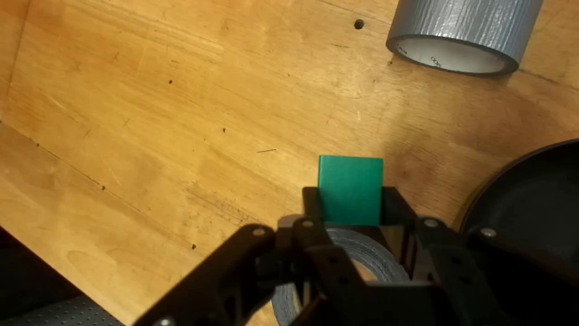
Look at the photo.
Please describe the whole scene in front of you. Your black gripper is over a worn wooden tabletop, with a green block between its fingers. A roll of silver tape is at the top right, another roll of grey tape is partly hidden beneath the gripper, and a round black object is at the right edge. A dark area shows beyond the table at the bottom left.
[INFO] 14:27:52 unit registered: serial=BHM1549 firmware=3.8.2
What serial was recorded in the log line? The recorded serial was BHM1549.
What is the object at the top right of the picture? A roll of silver tape
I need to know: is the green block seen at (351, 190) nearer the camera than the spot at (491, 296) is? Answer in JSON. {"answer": false}
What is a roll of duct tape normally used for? It is normally used for sticking, sealing or patching things together.
